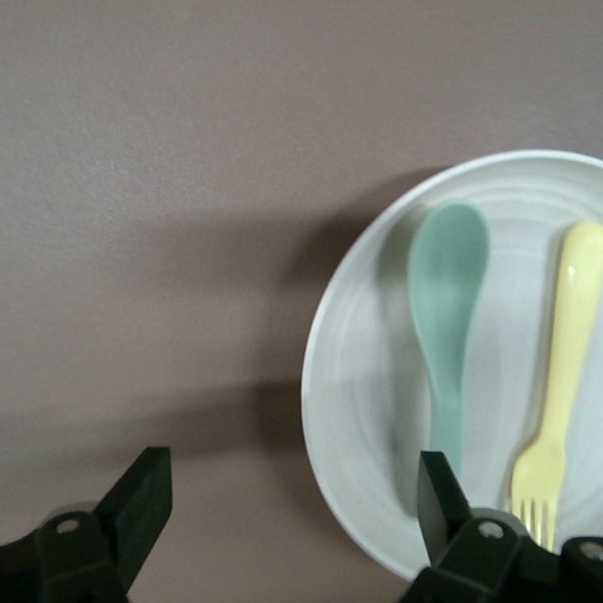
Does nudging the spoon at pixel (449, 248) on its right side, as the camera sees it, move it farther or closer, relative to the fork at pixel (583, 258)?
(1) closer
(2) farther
(2)

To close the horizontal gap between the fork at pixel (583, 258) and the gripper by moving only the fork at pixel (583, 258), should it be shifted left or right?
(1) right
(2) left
(2)

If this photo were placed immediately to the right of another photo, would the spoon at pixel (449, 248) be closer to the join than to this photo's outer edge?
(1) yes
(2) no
(2)

